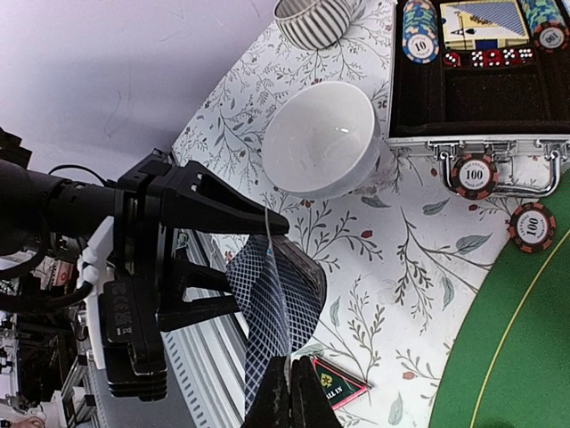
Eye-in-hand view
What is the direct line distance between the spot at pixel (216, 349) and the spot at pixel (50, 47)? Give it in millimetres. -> Around 579 mm
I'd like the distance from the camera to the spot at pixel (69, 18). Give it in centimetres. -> Around 36.2 cm
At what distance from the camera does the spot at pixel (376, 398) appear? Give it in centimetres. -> Around 21.9 cm
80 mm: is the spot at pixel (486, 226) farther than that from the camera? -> Yes
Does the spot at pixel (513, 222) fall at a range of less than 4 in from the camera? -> No
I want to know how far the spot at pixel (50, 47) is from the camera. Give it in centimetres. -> Around 37.7 cm
